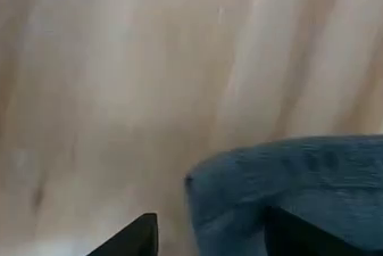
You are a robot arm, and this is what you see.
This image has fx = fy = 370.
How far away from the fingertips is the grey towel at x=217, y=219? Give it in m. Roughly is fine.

0.01

